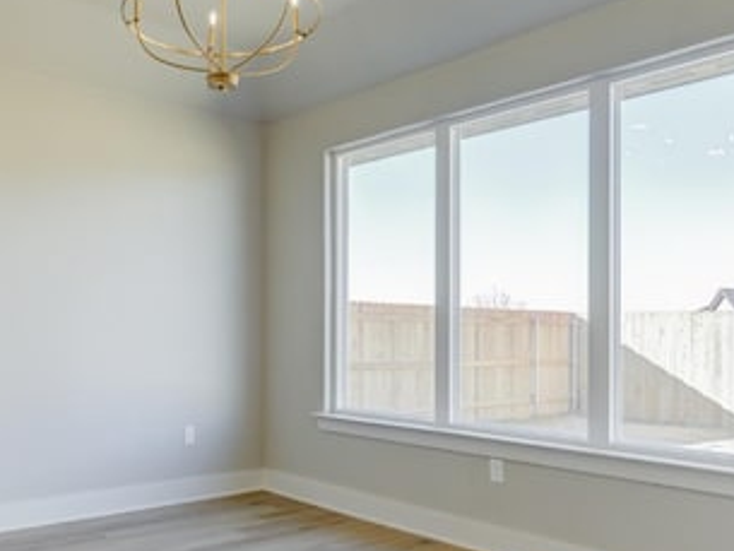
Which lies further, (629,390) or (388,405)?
(388,405)

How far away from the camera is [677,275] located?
11.6ft

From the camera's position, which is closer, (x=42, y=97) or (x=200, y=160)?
(x=42, y=97)

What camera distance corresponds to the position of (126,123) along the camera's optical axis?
15.2 feet

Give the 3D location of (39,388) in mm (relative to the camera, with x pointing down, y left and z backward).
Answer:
(680, 1974, -4128)

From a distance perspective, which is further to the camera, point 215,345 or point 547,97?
point 215,345

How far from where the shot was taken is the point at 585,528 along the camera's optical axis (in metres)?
3.60

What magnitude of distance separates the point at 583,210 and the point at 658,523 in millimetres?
1506

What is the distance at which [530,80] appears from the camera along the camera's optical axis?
13.1ft

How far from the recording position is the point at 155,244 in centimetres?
477

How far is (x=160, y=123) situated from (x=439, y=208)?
76.2 inches

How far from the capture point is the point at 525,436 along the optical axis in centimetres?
395

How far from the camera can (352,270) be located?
5044mm

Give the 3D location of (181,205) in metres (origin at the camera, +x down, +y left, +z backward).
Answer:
(-0.48, 1.29, -4.93)

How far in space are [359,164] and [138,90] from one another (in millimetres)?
1546

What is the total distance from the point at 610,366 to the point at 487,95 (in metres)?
1.58

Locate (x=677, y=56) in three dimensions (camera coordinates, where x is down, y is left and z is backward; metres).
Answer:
(-0.94, -1.32, -3.51)

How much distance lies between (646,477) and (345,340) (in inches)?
85.5

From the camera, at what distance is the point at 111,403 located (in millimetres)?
4469

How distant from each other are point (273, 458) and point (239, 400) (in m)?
0.51

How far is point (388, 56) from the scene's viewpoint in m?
4.42
